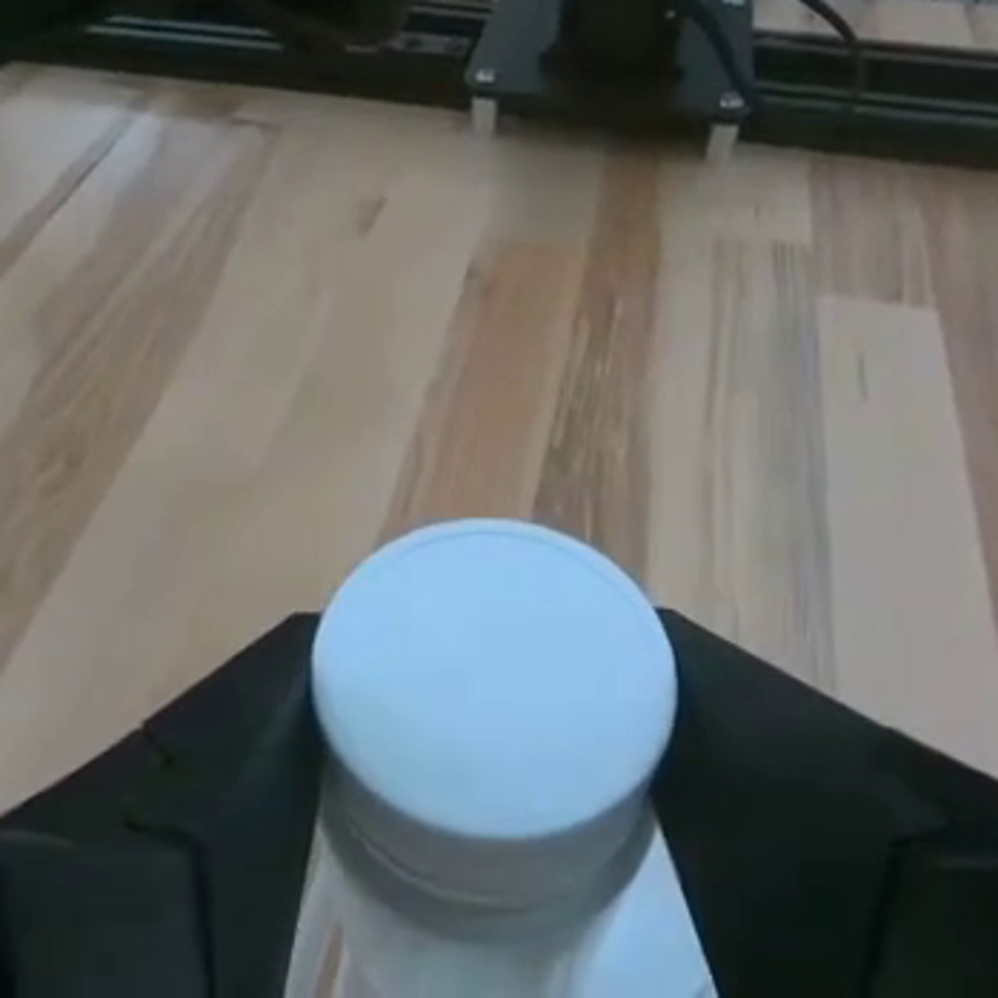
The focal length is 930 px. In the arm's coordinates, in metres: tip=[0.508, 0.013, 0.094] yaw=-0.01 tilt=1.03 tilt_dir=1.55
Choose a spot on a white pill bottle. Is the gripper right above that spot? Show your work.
White pill bottle: pixel (490, 687)
Where the gripper would land: (480, 647)
Offset right in the picture ≈ -0.001 m
Offset up in the picture ≈ -0.013 m
Picture right, in the arm's axes = (cos(yaw), sin(yaw)) = (cos(-0.01), sin(-0.01)) = (1.000, -0.010)
Picture up, in the arm's axes = (-sin(yaw), cos(yaw)) = (0.010, 1.000)
Move = offset right × picture right + offset up × picture up = -0.001 × (1.000, -0.010) + (-0.013) × (0.010, 1.000) = (-0.001, -0.013) m
New position = tip + move = (0.508, 0.013) + (-0.001, -0.013) = (0.507, 0.000) m
Distance to move = √((-0.001)² + (-0.013)²) = 0.013 m
Lined up (within 0.02 m)? 0.013 < 0.02, so yes
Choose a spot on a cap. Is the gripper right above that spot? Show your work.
Cap: pixel (347, 856)
Where the gripper would land: (480, 647)
Offset right in the picture ≈ -0.015 m
Offset up in the picture ≈ -0.024 m
Picture right, in the arm's axes = (cos(yaw), sin(yaw)) = (cos(-0.01), sin(-0.01)) = (1.000, -0.010)
Picture up, in the arm's axes = (-sin(yaw), cos(yaw)) = (0.010, 1.000)
Move = offset right × picture right + offset up × picture up = -0.015 × (1.000, -0.010) + (-0.024) × (0.010, 1.000) = (-0.015, -0.024) m
New position = tip + move = (0.508, 0.013) + (-0.015, -0.024) = (0.493, -0.011) m
Distance to move = √((-0.015)² + (-0.024)²) = 0.028 m
Lined up (within 0.02 m)? 0.028 ≥ 0.02, so no
